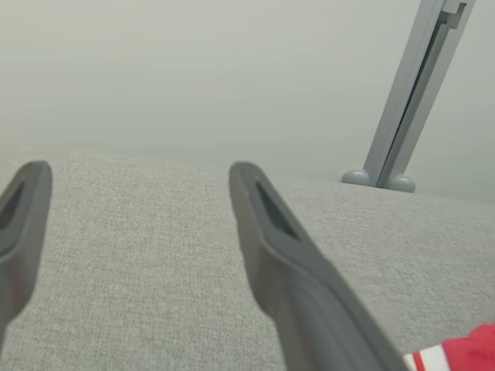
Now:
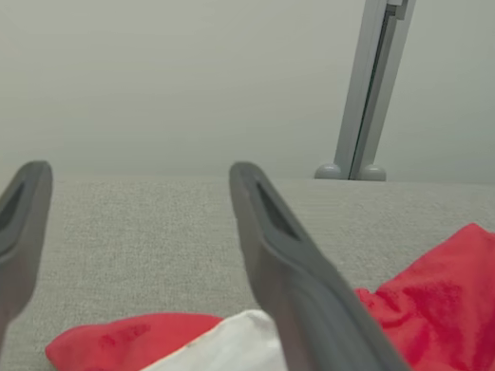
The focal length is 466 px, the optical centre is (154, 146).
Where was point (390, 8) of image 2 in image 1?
[444, 15]
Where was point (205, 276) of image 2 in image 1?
[239, 272]
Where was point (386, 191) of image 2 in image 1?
[424, 204]
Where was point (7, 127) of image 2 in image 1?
[35, 97]
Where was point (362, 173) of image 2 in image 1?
[391, 182]
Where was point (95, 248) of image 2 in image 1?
[126, 230]
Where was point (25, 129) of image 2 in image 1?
[53, 101]
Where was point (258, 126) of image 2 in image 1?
[290, 123]
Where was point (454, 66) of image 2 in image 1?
out of view
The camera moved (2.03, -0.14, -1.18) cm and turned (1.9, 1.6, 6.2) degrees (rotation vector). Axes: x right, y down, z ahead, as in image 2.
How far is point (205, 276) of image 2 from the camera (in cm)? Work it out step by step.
Match in image 1: (239, 272)
Lens distortion: small
With the camera's turn undone = (239, 272) rotated by (-1.9, -1.6, -6.2) degrees = (240, 279)
Parallax in x = 240 - 205 = 35 px
Pixels from centre = 240 - 154 = 86 px
Depth = (focal length · move right - pixels from centre · move ahead) / parallax = (466 · 2.03 - 86 · (-1.18)) / 35 = (945.98 - (-101.48)) / 35 = 1047.46 / 35 = 29.9 cm
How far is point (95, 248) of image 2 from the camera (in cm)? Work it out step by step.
Match in image 1: (126, 230)
Lens distortion: small
With the camera's turn undone = (126, 230) rotated by (-1.9, -1.6, -6.2) degrees = (123, 249)
Parallax in x = 123 - 95 = 28 px
Pixels from centre = 123 - 154 = -31 px
Depth = (focal length · move right - pixels from centre · move ahead) / parallax = (466 · 2.03 - (-31) · (-1.18)) / 28 = (945.98 - 36.58) / 28 = 909.4 / 28 = 32.5 cm
